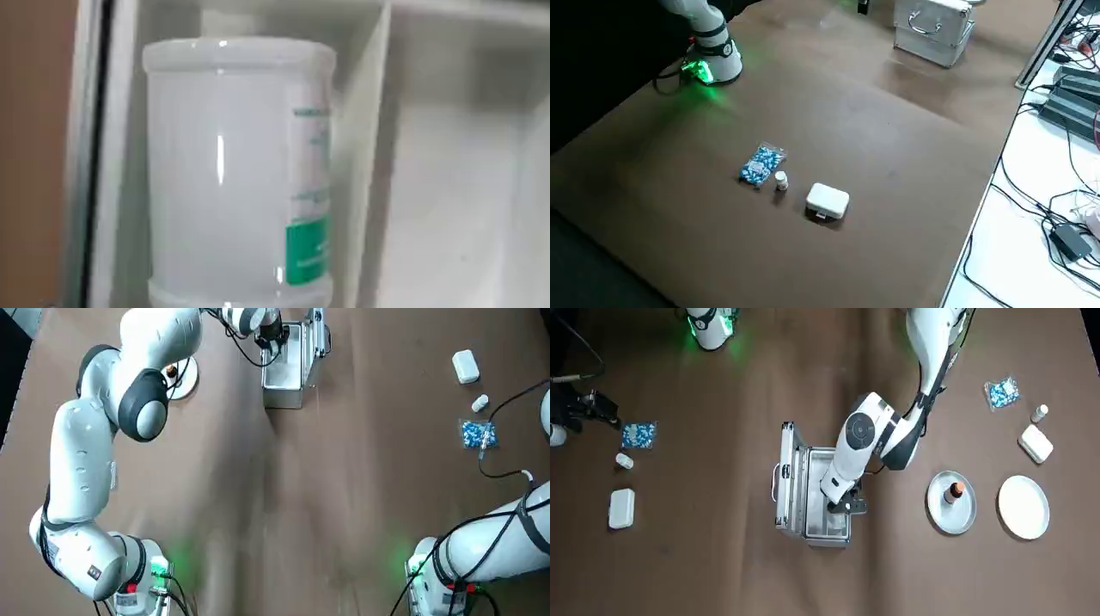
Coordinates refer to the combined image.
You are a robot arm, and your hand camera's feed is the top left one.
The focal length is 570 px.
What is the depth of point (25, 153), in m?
0.250
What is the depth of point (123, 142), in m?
0.143
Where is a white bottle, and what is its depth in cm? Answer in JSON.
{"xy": [231, 159], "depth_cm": 12.3}
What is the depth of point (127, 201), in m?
0.149
